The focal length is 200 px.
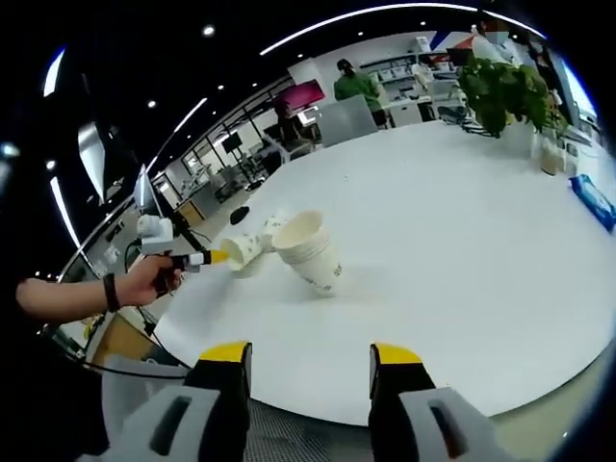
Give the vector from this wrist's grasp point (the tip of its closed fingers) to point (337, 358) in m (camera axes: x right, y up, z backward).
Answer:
(0.021, -0.077, -0.079)

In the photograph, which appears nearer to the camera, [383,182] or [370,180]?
[383,182]

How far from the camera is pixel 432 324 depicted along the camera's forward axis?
0.600ft

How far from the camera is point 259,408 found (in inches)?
7.27

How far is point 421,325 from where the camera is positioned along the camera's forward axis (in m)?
0.190

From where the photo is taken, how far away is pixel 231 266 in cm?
46.5

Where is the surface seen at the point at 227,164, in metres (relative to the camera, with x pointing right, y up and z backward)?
(-2.193, 2.156, -4.809)

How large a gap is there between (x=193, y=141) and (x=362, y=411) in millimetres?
6049

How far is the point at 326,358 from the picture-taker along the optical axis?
8.37 inches

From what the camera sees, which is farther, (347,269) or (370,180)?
(370,180)

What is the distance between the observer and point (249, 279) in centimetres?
40.8

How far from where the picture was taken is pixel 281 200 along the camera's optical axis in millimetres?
685

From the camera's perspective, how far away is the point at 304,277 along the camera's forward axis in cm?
26.1

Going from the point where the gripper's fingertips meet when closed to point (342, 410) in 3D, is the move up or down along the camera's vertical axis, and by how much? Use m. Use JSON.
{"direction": "down", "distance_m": 0.115}

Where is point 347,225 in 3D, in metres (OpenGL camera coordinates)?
(0.077, 0.038, -0.401)

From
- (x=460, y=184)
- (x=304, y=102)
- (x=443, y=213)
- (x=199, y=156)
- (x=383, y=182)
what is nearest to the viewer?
(x=443, y=213)

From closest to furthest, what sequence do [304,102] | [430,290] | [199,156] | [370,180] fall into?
[430,290], [370,180], [304,102], [199,156]

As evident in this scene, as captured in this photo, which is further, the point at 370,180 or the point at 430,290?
the point at 370,180

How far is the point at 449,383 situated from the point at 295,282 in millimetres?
277

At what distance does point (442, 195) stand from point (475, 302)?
0.808 ft

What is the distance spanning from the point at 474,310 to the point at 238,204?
4235 millimetres

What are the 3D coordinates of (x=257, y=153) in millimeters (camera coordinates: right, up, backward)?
(-1146, 2006, -4040)

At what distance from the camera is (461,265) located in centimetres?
21.5

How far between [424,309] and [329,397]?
5.79 inches

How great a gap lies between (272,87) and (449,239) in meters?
5.151

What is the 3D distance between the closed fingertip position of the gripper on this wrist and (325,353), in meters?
0.118

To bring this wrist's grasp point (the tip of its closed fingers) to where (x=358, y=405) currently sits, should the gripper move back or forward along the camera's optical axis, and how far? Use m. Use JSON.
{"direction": "forward", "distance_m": 0.025}
